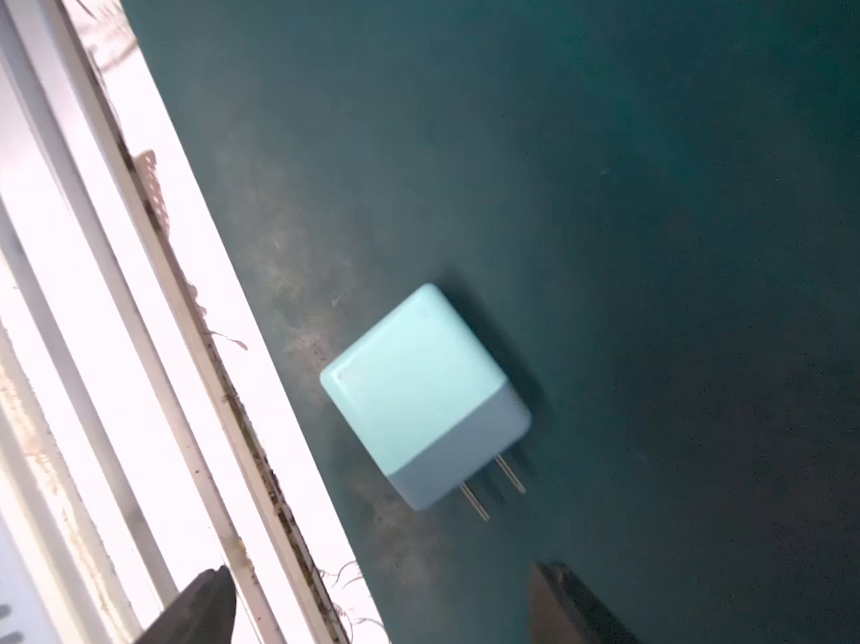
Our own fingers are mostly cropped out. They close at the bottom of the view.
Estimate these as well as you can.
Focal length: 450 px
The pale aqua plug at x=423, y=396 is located 2 in from the end effector's fingertips.
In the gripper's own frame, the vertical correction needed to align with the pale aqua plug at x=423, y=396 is 1 in up.
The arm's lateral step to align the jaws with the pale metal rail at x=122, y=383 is 4 in to the left.
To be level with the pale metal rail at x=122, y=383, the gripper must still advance 3 in.
